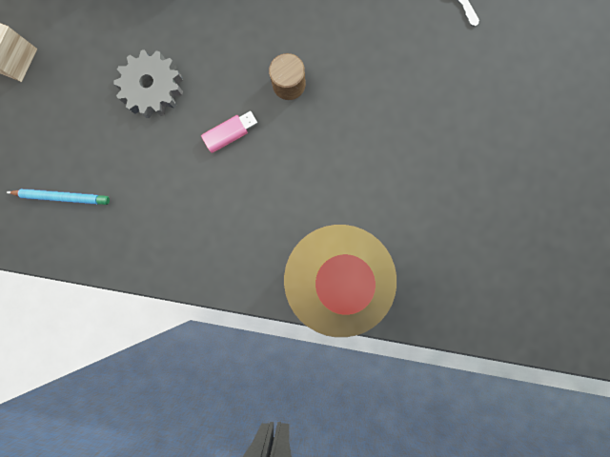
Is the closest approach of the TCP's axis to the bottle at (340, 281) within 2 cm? No
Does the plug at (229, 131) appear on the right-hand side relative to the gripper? No
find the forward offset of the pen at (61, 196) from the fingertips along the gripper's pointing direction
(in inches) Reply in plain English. Moving straight along its axis, the tool tip reaches the level of the pen at (61, 196) after 9.0 in.
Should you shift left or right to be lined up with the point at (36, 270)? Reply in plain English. With the gripper as reference, the point at (36, 270) sits to the left.
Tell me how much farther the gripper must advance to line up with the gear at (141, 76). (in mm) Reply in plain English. To be level with the gear at (141, 76), the gripper must still advance 234 mm.
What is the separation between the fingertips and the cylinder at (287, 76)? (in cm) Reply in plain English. The separation between the fingertips and the cylinder at (287, 76) measures 29.0 cm.
